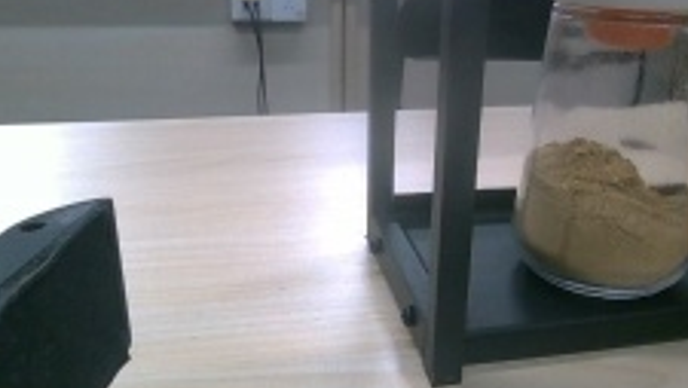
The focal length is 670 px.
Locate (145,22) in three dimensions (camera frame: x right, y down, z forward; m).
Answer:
(-0.444, -0.384, 1.507)

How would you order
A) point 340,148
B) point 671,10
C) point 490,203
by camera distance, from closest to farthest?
point 671,10 < point 490,203 < point 340,148

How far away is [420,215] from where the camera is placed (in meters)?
0.342

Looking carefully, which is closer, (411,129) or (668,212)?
(668,212)

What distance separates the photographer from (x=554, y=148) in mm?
263

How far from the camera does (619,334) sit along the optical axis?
0.816ft

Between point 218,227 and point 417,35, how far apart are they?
0.802 m

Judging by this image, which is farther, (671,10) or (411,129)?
(411,129)

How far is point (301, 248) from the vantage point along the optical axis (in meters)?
0.337

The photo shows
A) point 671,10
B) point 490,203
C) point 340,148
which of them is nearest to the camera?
point 671,10

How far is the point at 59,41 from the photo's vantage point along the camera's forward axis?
4.870ft

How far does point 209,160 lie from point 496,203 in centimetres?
21.5

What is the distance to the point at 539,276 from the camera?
28.7cm

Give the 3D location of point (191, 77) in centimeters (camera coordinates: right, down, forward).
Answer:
(-35.5, -27.2, 157.1)

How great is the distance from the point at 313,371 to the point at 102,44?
1430mm

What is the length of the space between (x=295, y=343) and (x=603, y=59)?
157 millimetres

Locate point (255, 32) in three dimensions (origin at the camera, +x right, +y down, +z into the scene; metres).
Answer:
(-0.205, -0.380, 1.563)

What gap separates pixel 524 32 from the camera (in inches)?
41.82

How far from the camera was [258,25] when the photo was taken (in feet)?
5.114

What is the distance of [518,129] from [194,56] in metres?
1.128

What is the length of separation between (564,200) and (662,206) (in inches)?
1.44

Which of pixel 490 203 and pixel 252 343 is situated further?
pixel 490 203

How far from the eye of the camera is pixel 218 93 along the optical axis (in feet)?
5.236
